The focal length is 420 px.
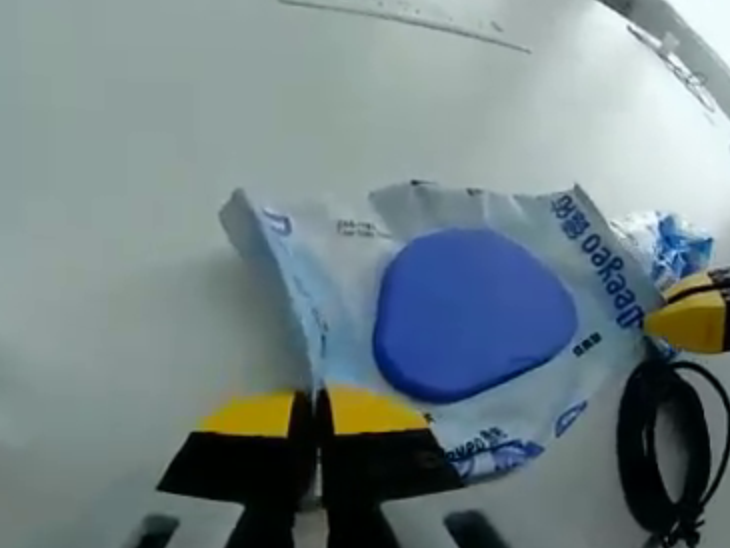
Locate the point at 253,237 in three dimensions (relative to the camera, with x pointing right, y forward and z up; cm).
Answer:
(-3.9, 14.5, 1.3)

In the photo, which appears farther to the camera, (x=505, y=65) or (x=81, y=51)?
(x=505, y=65)

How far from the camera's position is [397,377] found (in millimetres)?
148

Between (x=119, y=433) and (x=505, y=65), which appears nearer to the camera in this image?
(x=119, y=433)

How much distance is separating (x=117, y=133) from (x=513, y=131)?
0.261 m

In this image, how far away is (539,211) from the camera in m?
0.226

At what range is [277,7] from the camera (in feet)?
0.877

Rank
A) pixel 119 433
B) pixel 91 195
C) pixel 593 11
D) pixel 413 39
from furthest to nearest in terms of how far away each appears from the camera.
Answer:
pixel 593 11, pixel 413 39, pixel 91 195, pixel 119 433

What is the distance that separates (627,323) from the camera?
0.650 ft

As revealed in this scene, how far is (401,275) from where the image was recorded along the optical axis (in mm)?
167

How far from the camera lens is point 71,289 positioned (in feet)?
0.412

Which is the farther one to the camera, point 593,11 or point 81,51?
point 593,11

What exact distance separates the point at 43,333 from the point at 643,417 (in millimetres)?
278

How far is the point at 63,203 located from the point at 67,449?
0.098 meters

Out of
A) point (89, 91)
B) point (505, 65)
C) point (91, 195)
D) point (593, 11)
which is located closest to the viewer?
point (91, 195)

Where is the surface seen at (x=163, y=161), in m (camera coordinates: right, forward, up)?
(-0.089, 0.166, 0.048)

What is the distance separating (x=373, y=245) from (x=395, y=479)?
10.7 centimetres

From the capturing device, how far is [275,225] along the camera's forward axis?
15.0 centimetres

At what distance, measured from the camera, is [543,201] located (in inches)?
9.06

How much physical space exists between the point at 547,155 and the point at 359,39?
16.6cm

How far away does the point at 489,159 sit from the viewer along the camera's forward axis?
25.4 cm

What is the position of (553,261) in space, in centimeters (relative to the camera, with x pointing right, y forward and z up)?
(10.1, 21.2, 0.4)

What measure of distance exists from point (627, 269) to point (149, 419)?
0.778ft
